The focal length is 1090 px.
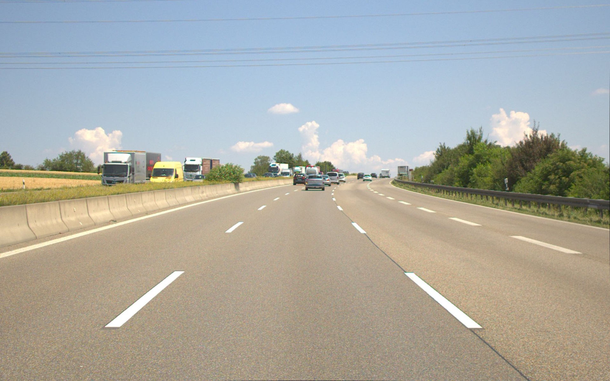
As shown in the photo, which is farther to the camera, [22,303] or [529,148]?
[529,148]

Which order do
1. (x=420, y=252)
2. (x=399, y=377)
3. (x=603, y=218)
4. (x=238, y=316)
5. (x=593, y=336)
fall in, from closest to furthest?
(x=399, y=377)
(x=593, y=336)
(x=238, y=316)
(x=420, y=252)
(x=603, y=218)

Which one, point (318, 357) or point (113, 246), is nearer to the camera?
point (318, 357)

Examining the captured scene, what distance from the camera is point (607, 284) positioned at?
1587cm

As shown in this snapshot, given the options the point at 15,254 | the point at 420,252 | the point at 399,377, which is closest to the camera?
the point at 399,377

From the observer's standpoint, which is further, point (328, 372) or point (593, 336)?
point (593, 336)

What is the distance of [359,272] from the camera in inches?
674

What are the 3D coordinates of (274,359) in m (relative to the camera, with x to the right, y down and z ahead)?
(-0.24, 1.44, 9.16)

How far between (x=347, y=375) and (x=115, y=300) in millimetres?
5375

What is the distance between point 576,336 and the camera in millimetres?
10557

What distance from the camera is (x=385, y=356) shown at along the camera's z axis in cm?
925

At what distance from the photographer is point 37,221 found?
24.7 m

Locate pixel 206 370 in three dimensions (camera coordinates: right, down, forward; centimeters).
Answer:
(-76, 143, 856)

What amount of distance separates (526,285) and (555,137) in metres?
56.0

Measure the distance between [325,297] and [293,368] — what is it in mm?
4919

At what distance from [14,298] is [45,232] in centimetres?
1202

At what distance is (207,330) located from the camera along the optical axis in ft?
35.4

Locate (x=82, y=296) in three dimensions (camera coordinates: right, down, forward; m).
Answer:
(-2.73, 1.35, 13.46)

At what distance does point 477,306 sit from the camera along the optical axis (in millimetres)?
12857

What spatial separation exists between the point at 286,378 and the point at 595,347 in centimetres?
327

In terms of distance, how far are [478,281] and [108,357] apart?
8.09m

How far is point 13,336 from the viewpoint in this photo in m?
10.2

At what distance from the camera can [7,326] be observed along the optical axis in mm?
10831
